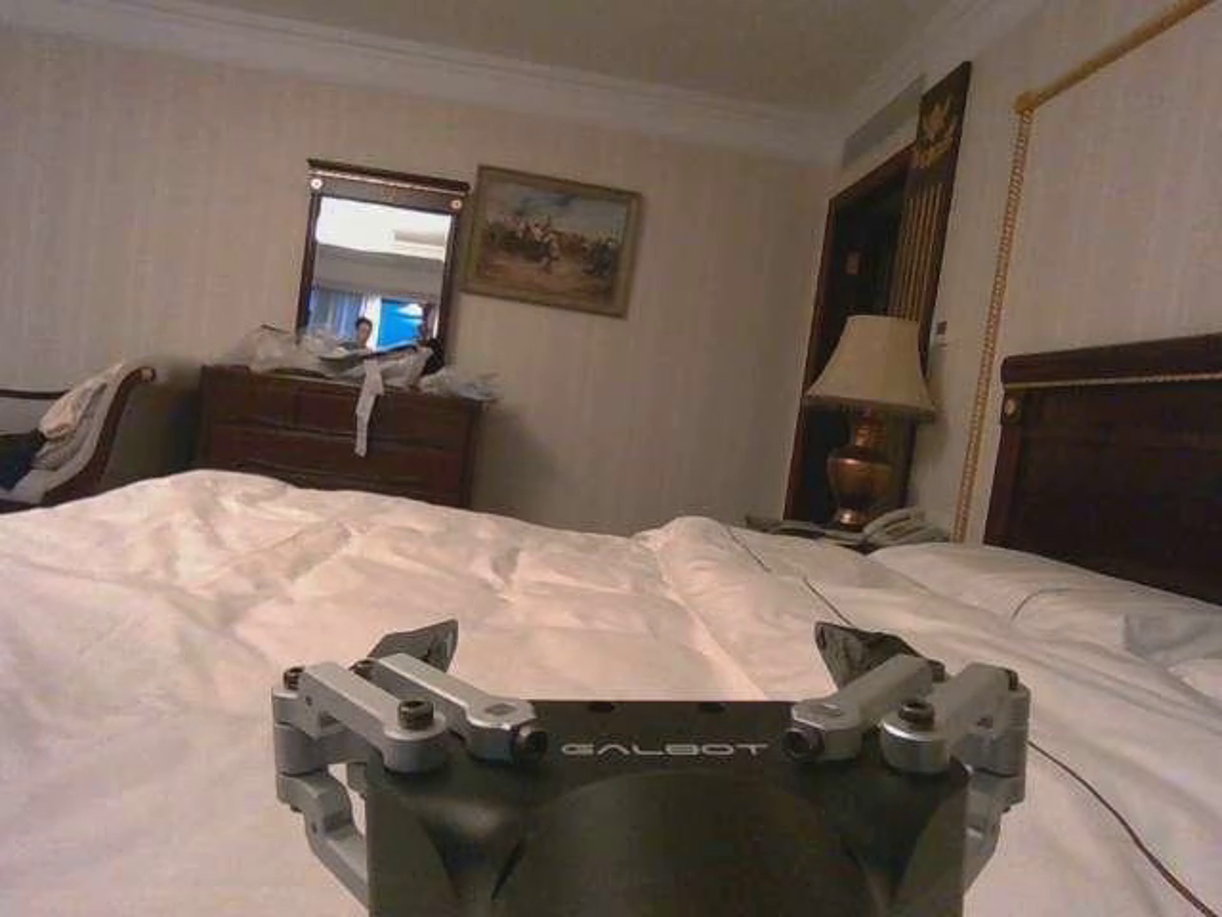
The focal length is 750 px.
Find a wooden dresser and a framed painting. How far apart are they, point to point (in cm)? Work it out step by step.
Wooden dresser: pixel (273, 425), depth ~ 316.6 cm
Framed painting: pixel (554, 239), depth ~ 371.5 cm
Difference in the image plane ~ 149.7 cm
Depth difference = 371.5 - 316.6 = 54.9 cm
Total distance = sqrt(difference in the image plane**2 + depth difference**2) = sqrt(149.7**2 + 54.9**2) = 159.4 cm
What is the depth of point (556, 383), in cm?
377.6
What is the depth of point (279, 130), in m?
3.568
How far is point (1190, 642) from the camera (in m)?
1.186
